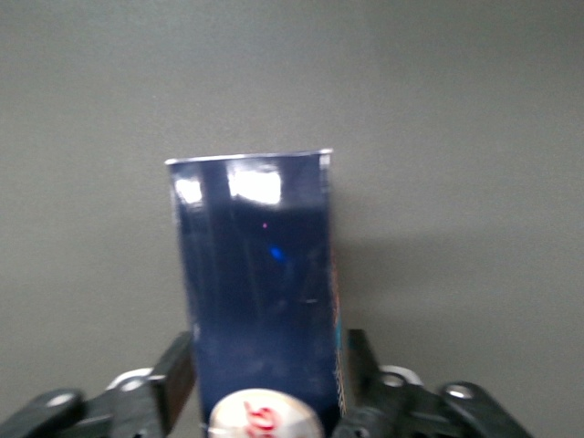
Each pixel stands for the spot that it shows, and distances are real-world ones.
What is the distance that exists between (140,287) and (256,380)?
135 mm

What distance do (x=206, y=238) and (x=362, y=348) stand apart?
7.1cm

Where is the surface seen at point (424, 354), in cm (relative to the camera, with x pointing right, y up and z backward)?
(8.0, -8.0, -21.7)

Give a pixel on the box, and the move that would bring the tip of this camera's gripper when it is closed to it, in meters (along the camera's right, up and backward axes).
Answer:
(255,255), offset (0.000, 0.043, 0.052)

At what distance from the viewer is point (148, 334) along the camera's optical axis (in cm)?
22.0

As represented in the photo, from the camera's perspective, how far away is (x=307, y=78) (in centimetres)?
21.0

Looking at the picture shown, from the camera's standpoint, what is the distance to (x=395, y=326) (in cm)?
21.6

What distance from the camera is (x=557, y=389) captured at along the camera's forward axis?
21.6cm

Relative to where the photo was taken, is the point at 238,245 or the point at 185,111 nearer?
the point at 238,245

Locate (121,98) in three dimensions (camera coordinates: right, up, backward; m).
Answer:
(-0.104, 0.076, -0.212)

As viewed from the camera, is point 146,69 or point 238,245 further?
point 146,69

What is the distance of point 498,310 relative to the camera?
0.21m

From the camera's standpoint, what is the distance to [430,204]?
8.34 inches

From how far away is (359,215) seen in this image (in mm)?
213

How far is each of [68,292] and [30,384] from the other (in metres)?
0.06

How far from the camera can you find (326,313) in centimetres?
11.2

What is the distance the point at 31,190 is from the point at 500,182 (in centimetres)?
28.5
